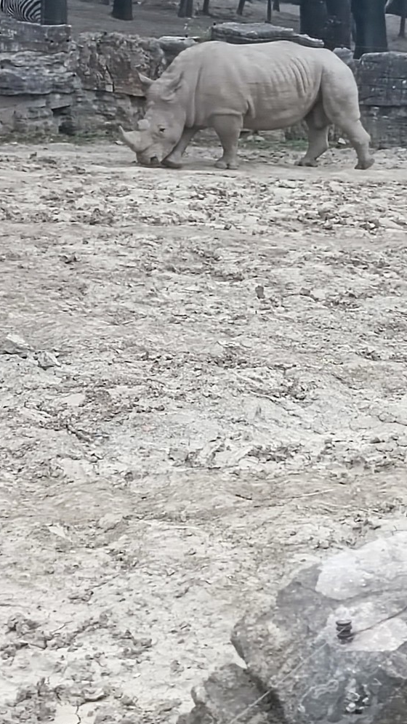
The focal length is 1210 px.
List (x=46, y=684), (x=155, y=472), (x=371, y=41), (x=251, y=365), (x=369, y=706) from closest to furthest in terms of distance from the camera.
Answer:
(x=369, y=706) → (x=46, y=684) → (x=155, y=472) → (x=251, y=365) → (x=371, y=41)

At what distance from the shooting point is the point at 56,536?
15.7 ft

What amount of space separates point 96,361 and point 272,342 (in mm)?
1054

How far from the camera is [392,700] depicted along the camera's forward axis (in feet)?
7.97

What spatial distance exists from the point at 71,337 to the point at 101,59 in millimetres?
8091

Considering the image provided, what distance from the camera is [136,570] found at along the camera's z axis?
14.8 feet

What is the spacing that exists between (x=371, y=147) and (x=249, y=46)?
2600mm

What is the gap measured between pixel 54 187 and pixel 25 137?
389 centimetres

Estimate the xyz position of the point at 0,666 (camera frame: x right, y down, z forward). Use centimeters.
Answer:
(-63, 94, 387)

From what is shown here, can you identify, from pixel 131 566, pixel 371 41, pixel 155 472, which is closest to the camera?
pixel 131 566

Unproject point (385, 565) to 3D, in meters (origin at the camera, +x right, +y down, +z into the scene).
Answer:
(0.42, 0.47, 2.82)

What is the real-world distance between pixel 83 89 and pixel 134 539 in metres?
10.2

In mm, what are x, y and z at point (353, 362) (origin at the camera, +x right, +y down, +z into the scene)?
(835, 1, 6745)

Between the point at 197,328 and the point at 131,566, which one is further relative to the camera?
the point at 197,328

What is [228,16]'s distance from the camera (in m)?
36.9

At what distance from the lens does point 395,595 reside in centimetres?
266

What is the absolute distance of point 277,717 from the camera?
2601 millimetres

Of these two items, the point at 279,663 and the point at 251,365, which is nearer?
the point at 279,663

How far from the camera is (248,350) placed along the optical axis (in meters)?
6.81

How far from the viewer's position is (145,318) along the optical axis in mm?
7166

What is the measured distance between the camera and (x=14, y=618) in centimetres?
415

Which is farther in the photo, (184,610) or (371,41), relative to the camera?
(371,41)

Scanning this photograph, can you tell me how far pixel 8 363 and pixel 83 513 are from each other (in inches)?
65.1
